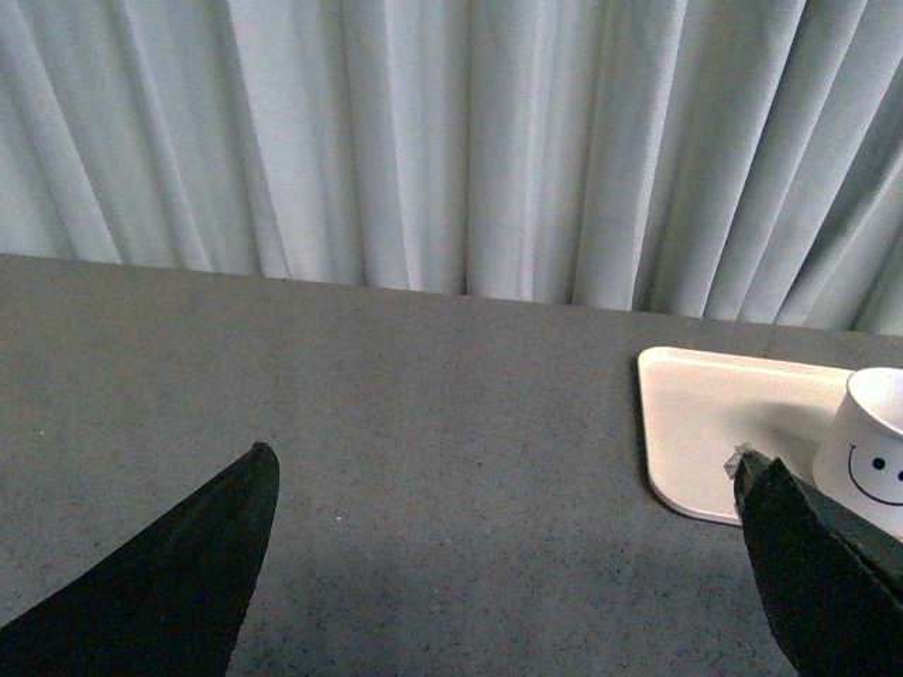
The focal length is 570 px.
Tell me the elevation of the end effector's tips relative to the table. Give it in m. 0.231
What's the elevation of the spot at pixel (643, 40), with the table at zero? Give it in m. 0.296
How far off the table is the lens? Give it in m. 0.299
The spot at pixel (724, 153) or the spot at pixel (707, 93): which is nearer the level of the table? spot at pixel (724, 153)
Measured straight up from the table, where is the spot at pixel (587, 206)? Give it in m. 0.123
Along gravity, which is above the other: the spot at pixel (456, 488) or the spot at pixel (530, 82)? spot at pixel (530, 82)
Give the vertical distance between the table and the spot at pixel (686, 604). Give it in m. 0.000
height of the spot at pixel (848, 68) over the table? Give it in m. 0.279
